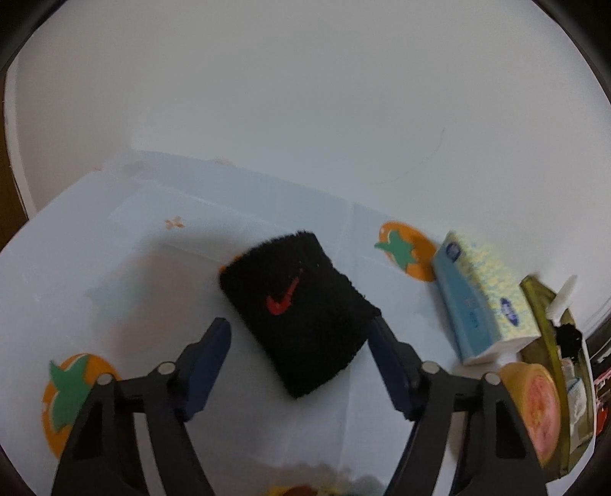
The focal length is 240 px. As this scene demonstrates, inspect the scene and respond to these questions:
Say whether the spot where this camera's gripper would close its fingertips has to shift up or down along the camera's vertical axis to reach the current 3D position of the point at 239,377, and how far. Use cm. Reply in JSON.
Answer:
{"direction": "down", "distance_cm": 3.5}

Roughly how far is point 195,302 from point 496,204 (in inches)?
14.45

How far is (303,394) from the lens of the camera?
0.117m

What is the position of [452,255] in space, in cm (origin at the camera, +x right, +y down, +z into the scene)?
(15.3, 0.0, 20.1)

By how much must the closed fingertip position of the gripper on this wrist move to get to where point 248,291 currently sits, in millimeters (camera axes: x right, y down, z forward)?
(-33, -13, 11)

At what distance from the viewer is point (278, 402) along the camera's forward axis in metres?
0.113

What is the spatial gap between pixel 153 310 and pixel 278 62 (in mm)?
272

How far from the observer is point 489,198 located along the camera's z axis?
23.3 cm

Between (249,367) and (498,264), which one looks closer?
(249,367)

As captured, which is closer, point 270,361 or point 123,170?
point 270,361

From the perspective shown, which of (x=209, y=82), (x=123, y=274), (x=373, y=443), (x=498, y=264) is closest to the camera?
(x=373, y=443)

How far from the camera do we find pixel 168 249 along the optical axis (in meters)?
0.170

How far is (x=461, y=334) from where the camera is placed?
164 mm

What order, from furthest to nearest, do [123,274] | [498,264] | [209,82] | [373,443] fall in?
[209,82] > [498,264] > [123,274] > [373,443]

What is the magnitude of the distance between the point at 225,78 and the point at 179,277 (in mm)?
242

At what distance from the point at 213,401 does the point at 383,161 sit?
0.936ft

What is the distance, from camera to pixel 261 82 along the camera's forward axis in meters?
0.215

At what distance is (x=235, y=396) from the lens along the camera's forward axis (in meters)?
0.110

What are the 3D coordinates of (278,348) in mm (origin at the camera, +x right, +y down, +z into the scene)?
(-13, 52, 123)

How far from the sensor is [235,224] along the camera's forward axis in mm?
211

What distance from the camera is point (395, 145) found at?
0.770 ft

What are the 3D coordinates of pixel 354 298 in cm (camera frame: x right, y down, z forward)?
(3.5, 2.8, 15.0)

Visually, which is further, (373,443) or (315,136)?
(315,136)

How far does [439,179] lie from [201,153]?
32.3 centimetres

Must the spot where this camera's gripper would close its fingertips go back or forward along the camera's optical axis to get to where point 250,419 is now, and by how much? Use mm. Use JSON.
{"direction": "back", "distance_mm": 28}

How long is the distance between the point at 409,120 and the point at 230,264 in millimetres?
239

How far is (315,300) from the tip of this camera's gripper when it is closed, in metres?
0.014
